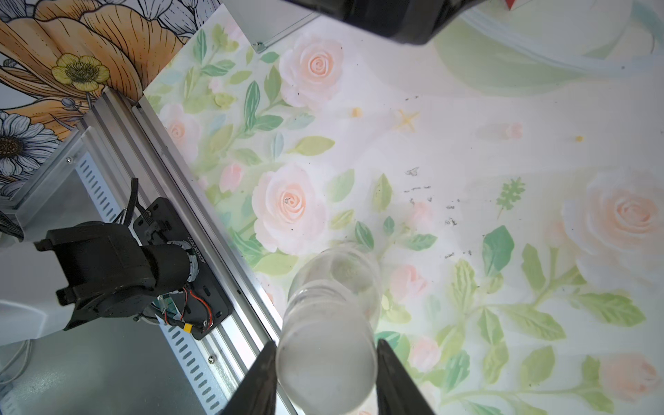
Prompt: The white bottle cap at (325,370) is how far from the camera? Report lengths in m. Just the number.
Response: 0.086

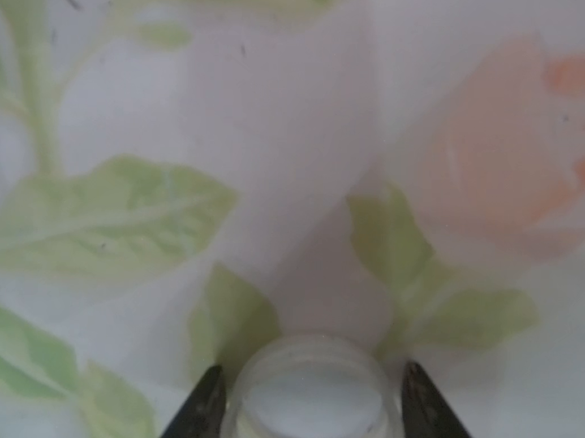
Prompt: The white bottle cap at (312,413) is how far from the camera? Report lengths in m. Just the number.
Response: 0.094

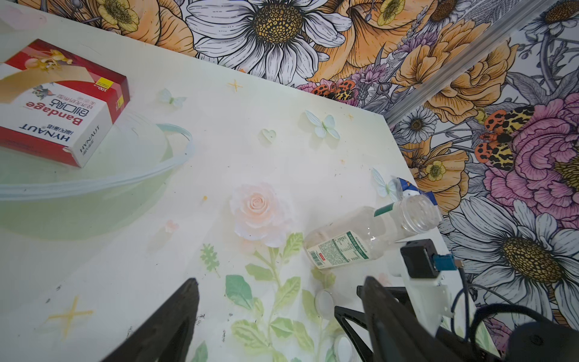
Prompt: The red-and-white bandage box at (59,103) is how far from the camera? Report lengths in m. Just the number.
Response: 0.244

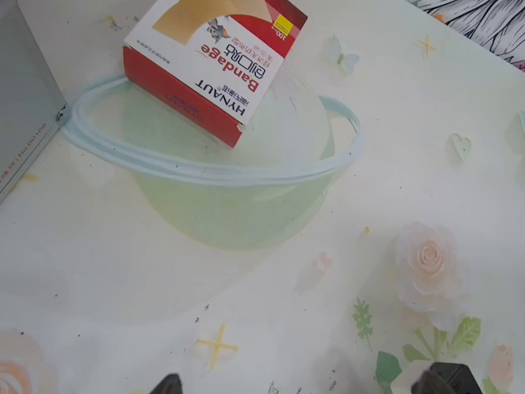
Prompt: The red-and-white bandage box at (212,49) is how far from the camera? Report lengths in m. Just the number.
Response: 0.258

